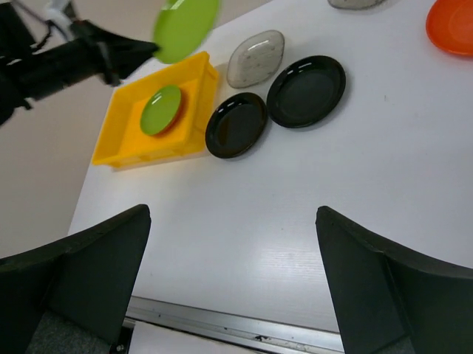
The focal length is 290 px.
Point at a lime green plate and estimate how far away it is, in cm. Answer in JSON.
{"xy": [185, 22], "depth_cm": 44.3}
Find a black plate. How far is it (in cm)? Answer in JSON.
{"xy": [306, 91], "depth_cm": 53.2}
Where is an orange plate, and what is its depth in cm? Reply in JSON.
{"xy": [448, 25], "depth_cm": 42.5}
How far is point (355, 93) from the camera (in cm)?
47.7
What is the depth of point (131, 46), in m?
0.453
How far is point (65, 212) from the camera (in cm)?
84.8
